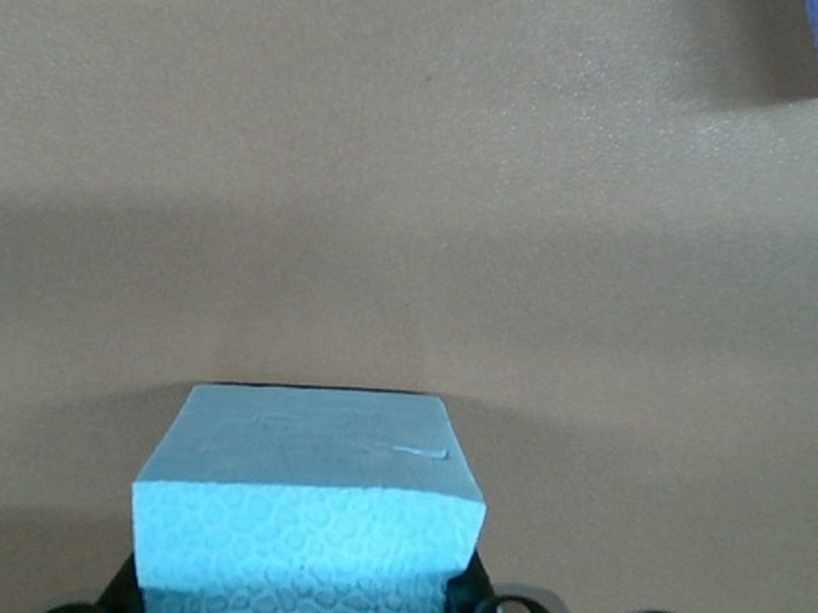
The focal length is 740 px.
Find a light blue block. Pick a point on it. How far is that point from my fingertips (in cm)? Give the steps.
Where the fingertips would meet: pixel (308, 545), depth ≈ 16.4 cm
Light blue block: pixel (307, 520), depth ≈ 12.6 cm
Ahead = object depth - fingertip depth = 12.6 - 16.4 = -3.8 cm
Right of the fingertips ≈ 0.2 cm
Down from the fingertips ≈ -1.8 cm
Straight-line distance = sqrt(ahead^2 + right^2 + down^2) = sqrt((-3.8)^2 + 0.2^2 + (-1.8)^2) = 4.2 cm
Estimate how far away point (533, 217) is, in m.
0.18
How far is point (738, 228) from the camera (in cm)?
18.4
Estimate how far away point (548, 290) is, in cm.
18.4
